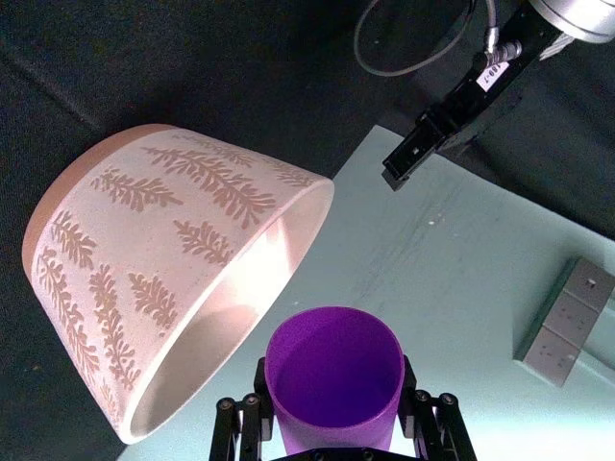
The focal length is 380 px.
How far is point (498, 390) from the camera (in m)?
0.76
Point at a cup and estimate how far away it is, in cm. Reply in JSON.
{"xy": [334, 376], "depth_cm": 16.7}
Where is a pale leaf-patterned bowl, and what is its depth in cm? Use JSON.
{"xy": [163, 253], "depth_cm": 11.2}
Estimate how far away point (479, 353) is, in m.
0.78
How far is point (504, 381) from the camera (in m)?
0.77
